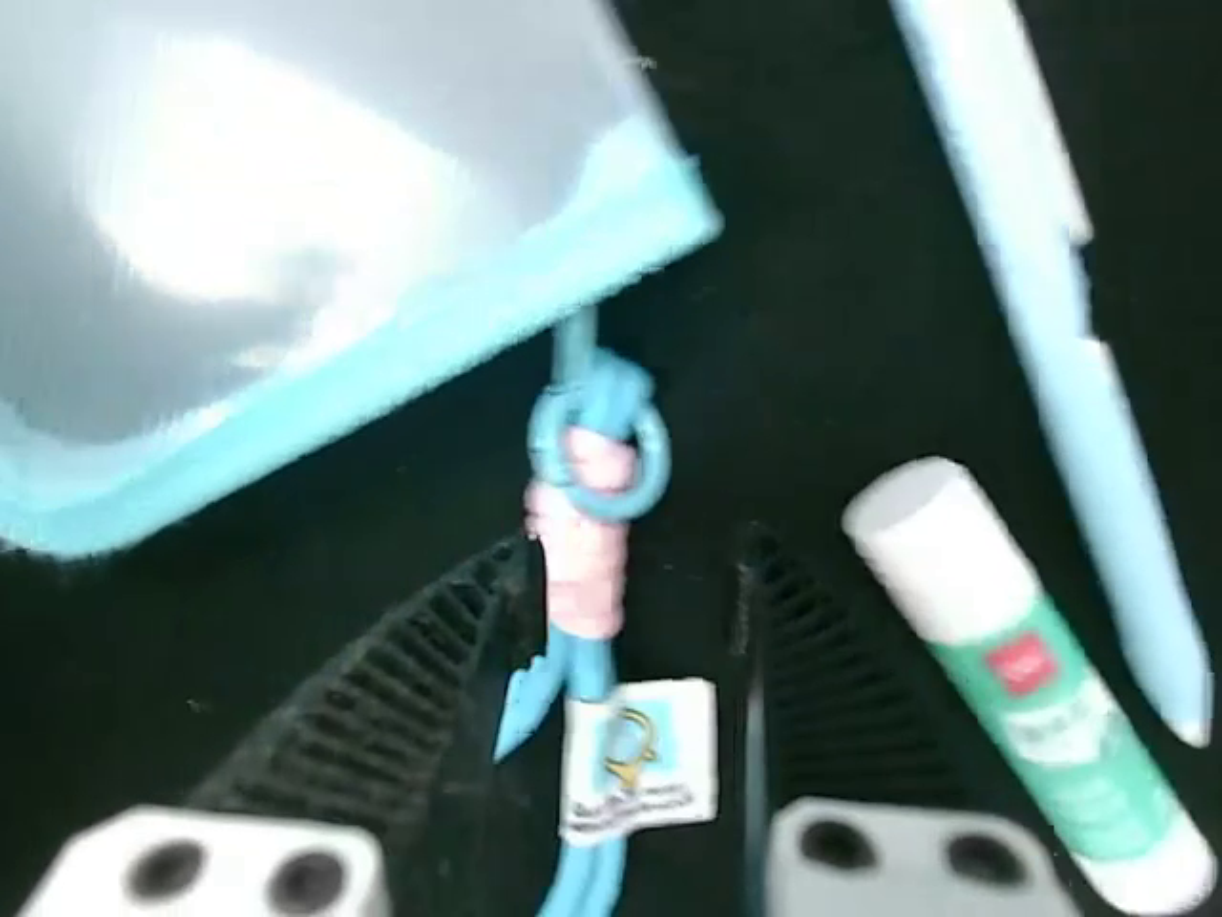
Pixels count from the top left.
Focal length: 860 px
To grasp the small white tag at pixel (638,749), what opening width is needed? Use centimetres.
2.8
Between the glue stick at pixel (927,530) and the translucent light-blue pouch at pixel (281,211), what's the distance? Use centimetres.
11.0
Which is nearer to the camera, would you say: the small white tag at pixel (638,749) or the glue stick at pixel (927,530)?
glue stick
